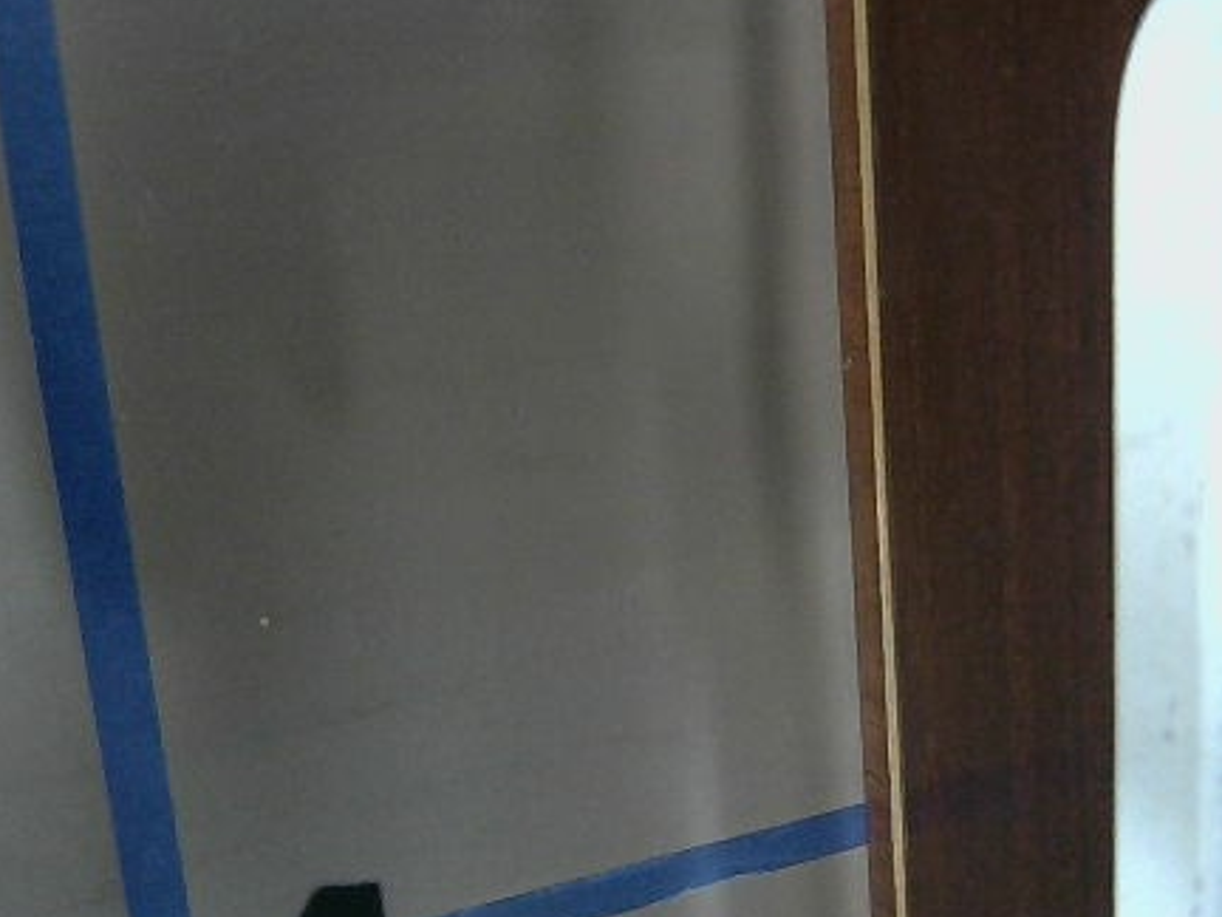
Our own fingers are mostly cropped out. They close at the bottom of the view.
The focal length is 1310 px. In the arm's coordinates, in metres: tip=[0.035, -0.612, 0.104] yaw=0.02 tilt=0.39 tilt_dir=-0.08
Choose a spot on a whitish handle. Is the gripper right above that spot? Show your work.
Whitish handle: at (1217, 41)
Where the gripper would land: (528, 652)
Gap right in the picture ~ 0.024 m
Gap up in the picture ~ 0.099 m
Picture right, in the arm's axes = (cos(yaw), sin(yaw)) = (cos(0.02), sin(0.02)) = (1.000, 0.020)
Picture up, in the arm's axes = (-sin(yaw), cos(yaw)) = (-0.020, 1.000)
Move = gap right * picture right + gap up * picture up = 0.024 * (1.000, 0.020) + 0.099 * (-0.020, 1.000) = (0.022, 0.099) m
Target = tip + move = (0.035, -0.612) + (0.022, 0.099) = (0.057, -0.513) m
Length of the move = sqrt(0.022**2 + 0.099**2) = 0.101 m
Lined up (within 0.02 m)? 0.101 >= 0.02, so no
